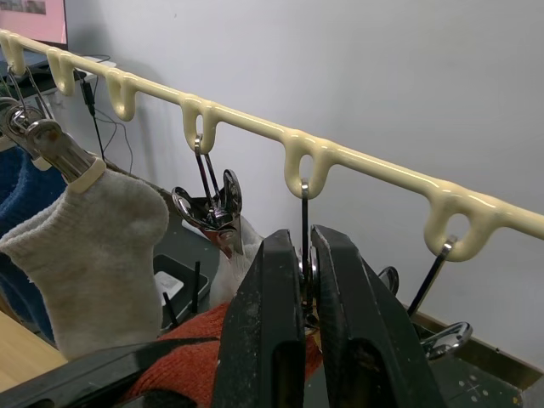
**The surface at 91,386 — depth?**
About 11.2 centimetres

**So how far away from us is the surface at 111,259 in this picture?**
About 23.3 centimetres

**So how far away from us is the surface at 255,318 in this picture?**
About 6.6 centimetres

